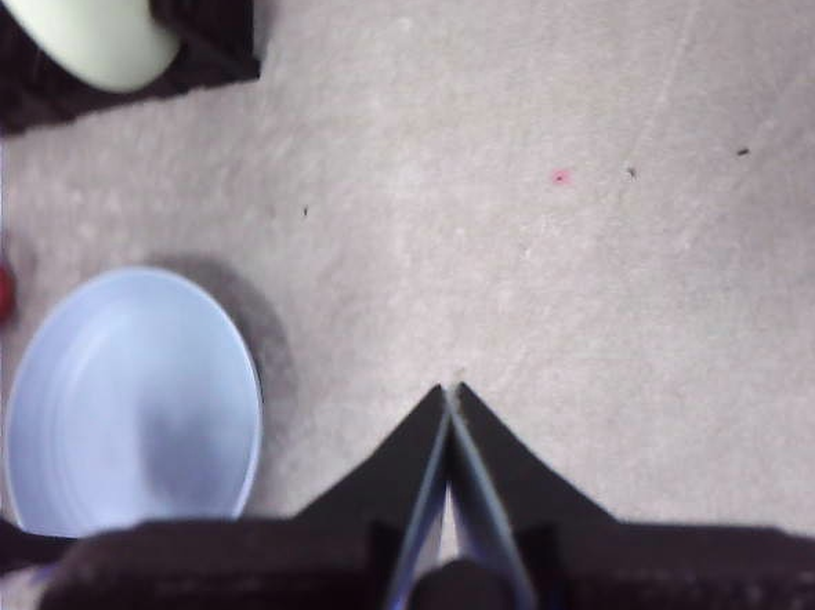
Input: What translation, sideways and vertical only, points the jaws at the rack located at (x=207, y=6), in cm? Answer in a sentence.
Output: In the wrist camera view, aligning the jaws with the rack located at (x=207, y=6) takes a move of 14.9 cm left and 9.0 cm up.
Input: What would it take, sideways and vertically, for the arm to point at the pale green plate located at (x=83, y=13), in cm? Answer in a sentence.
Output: Lining the jaws up with the pale green plate located at (x=83, y=13) requires a translation of 18.0 cm left and 8.4 cm up.
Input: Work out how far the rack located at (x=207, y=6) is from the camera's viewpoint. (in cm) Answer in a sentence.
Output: The distance between the camera and the rack located at (x=207, y=6) comes out to 38.4 cm.
